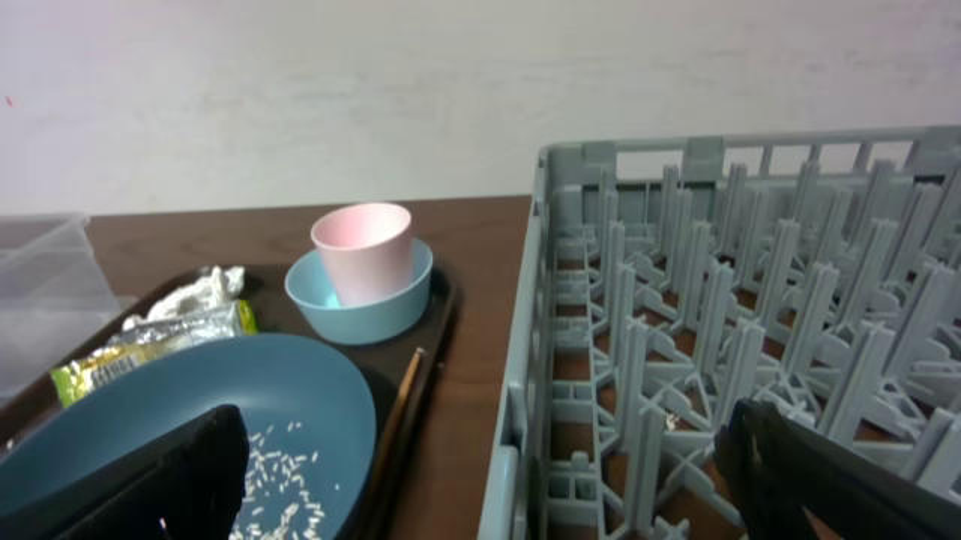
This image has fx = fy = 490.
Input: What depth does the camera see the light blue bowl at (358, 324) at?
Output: 14.2 in.
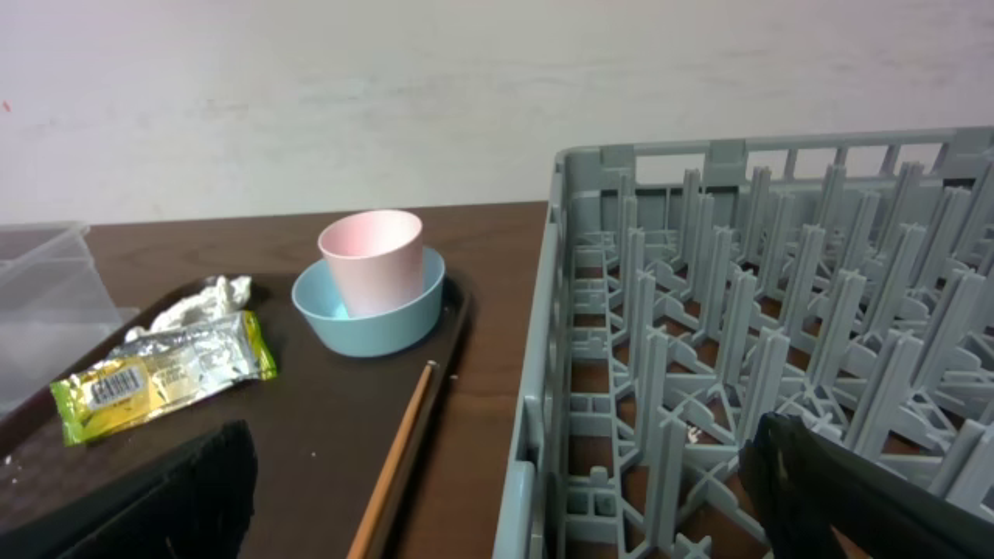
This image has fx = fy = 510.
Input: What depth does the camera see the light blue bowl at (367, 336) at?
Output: 14.2 in.
